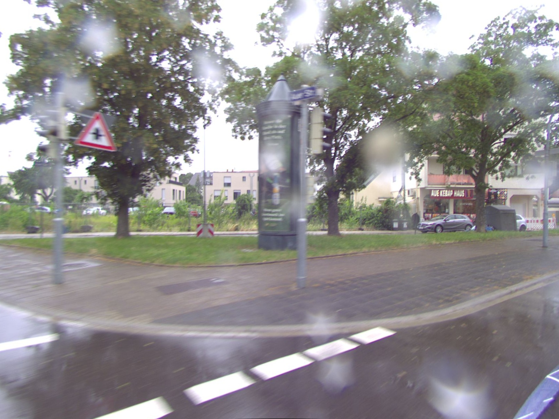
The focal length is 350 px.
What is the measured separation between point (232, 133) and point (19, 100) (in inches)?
380

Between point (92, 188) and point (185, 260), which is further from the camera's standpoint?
point (92, 188)

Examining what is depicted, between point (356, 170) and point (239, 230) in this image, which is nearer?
point (356, 170)

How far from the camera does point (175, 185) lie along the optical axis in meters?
78.0

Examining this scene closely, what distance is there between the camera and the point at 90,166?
527 inches

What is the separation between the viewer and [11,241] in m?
12.9

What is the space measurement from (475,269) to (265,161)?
20.2 ft

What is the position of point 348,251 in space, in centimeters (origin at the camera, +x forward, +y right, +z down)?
(1003, 200, 116)

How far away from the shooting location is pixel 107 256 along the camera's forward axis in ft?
30.7

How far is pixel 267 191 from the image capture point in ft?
34.4

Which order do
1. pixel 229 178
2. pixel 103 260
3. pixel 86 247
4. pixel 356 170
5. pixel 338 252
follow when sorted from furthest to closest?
pixel 229 178 → pixel 356 170 → pixel 86 247 → pixel 338 252 → pixel 103 260

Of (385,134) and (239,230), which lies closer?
(385,134)

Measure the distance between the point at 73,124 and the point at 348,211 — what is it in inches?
1174

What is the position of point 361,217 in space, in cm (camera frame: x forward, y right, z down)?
(3217, 766, 74)

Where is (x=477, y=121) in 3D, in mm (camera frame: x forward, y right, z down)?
(16035, 9180, -3920)

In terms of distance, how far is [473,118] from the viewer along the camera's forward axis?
16126mm

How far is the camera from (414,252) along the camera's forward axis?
34.4ft

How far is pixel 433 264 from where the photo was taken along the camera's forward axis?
8.48 m

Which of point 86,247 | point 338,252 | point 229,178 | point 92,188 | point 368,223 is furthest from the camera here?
point 229,178

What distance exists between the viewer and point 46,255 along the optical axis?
10073 mm

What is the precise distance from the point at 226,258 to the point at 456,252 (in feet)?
23.6

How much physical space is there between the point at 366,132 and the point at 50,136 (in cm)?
1113

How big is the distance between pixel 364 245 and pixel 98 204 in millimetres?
10797
